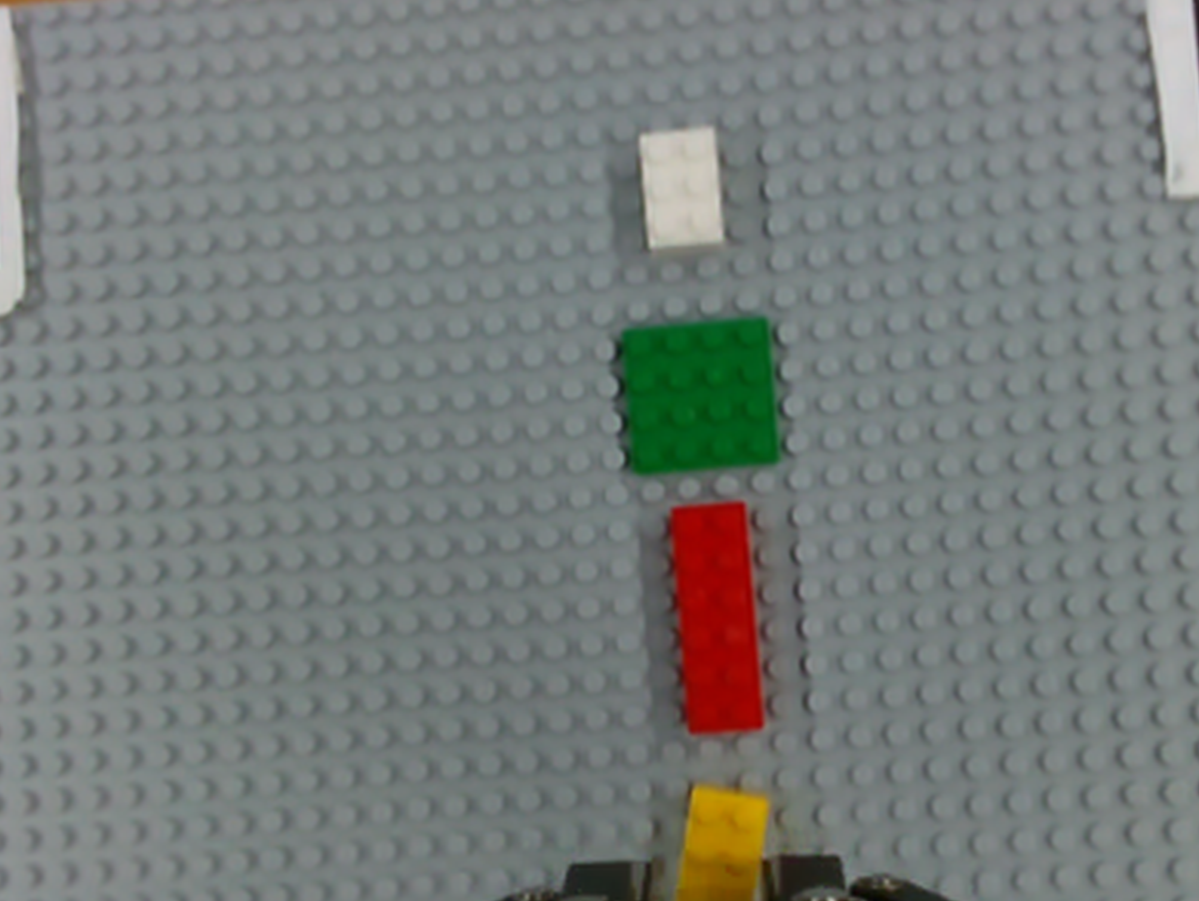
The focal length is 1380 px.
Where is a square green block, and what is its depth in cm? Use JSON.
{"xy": [696, 367], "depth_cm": 29.6}
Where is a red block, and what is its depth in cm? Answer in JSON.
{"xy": [711, 524], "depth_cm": 28.9}
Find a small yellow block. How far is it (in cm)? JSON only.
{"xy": [724, 813], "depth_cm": 28.9}
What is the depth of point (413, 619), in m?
0.299
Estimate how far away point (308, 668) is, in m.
0.300
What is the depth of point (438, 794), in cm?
29.8
